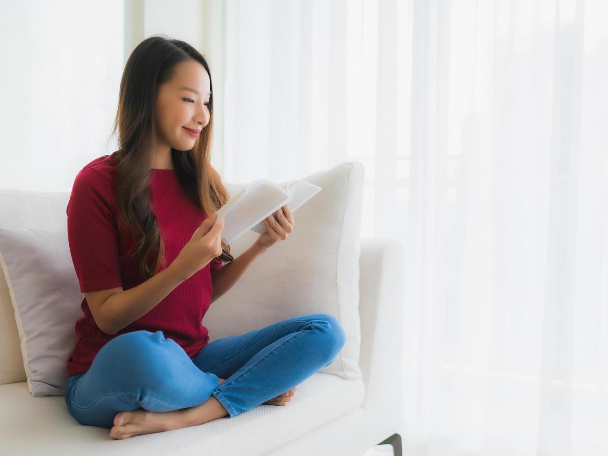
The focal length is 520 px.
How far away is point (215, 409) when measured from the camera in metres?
1.04

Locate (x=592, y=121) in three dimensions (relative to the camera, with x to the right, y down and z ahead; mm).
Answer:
(906, -335, 1614)

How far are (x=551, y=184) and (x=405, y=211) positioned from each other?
1.75 feet

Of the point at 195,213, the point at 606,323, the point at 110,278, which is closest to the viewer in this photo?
the point at 110,278

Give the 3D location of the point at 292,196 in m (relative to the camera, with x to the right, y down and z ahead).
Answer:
(-0.03, -0.07, 1.17)

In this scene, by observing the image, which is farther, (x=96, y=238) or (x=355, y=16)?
(x=355, y=16)

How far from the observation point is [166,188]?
4.36 feet

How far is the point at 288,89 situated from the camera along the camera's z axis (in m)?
2.35

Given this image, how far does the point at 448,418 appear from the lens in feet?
6.08

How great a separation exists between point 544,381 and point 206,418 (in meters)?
1.17

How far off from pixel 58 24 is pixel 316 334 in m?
1.72

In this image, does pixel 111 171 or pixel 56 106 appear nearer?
pixel 111 171

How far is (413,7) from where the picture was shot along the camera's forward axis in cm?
196

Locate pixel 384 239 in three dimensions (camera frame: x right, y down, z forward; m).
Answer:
(0.24, 0.04, 1.56)

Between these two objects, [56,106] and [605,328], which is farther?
[56,106]

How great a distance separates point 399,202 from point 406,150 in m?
0.21

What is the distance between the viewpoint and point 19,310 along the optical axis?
126cm

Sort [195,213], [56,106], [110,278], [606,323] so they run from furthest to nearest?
[56,106]
[606,323]
[195,213]
[110,278]

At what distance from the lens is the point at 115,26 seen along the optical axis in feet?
7.64

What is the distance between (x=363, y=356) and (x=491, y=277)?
0.61 m

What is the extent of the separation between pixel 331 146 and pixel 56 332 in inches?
52.3

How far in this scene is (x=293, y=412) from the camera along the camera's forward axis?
1.14 metres

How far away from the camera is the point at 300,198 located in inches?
48.3
